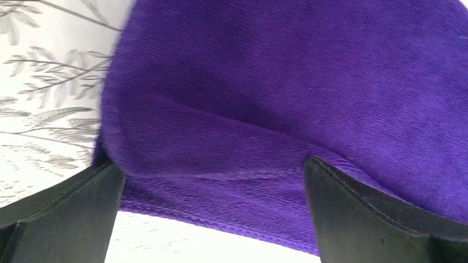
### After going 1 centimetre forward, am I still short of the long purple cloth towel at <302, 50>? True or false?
True.

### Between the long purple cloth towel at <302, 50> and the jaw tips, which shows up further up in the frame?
The long purple cloth towel at <302, 50>.

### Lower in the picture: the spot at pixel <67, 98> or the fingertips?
The fingertips.

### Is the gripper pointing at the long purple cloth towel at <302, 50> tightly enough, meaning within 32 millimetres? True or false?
False.

